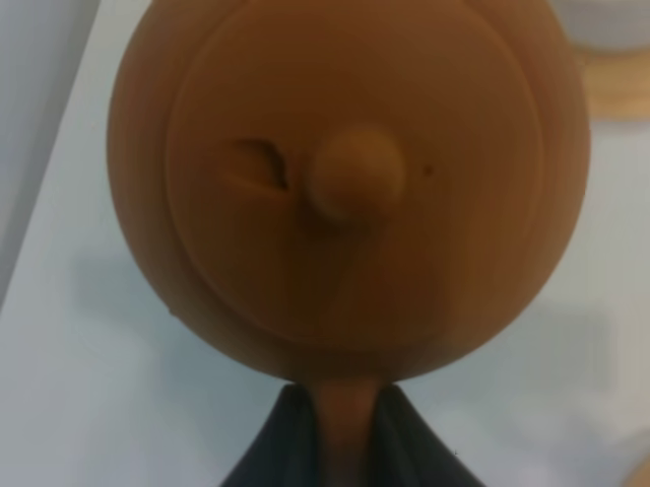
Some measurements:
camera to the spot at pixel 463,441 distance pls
~20.1 centimeters
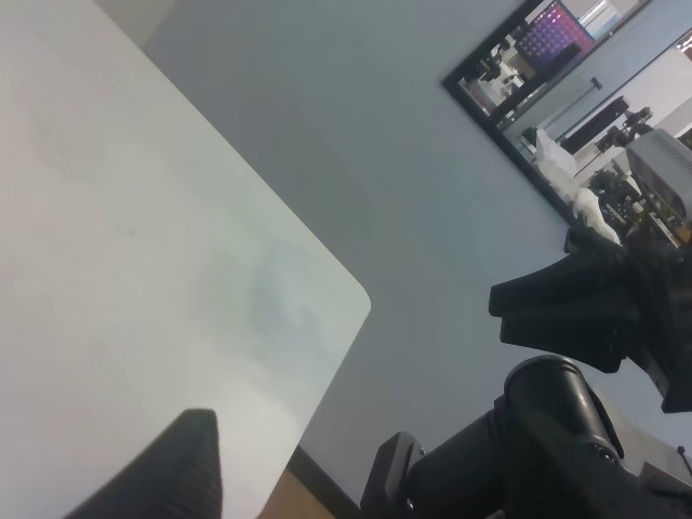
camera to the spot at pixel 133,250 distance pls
~46.8 centimeters
